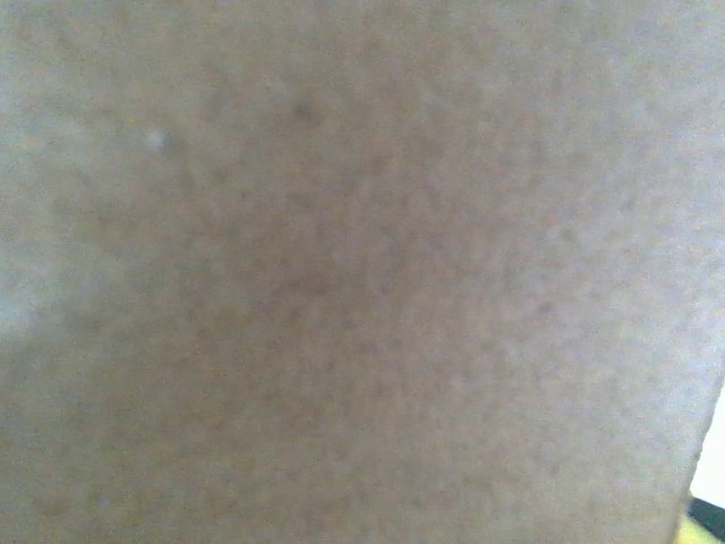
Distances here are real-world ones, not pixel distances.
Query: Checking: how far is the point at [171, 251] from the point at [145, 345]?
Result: about 0.5 centimetres
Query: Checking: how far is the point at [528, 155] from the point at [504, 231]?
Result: about 0.4 centimetres
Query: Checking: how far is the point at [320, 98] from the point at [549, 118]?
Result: about 1.2 centimetres
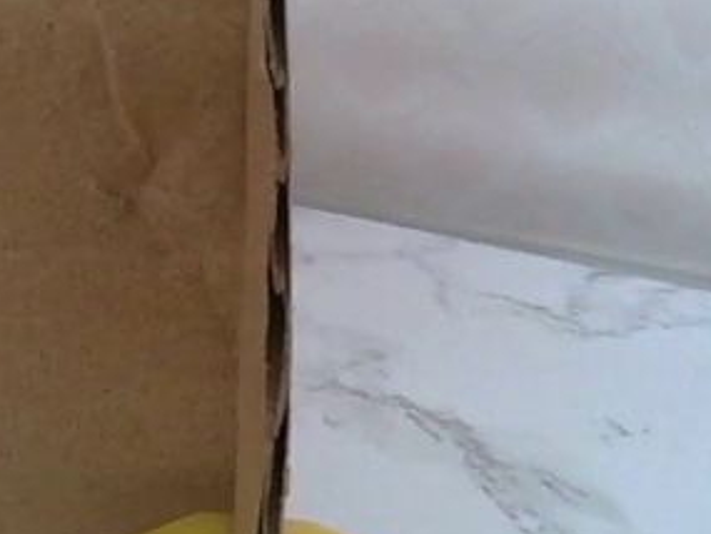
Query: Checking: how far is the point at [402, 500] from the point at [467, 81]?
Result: about 13.4 centimetres
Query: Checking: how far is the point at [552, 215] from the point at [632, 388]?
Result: about 7.1 centimetres
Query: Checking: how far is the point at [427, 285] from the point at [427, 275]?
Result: about 0.4 centimetres
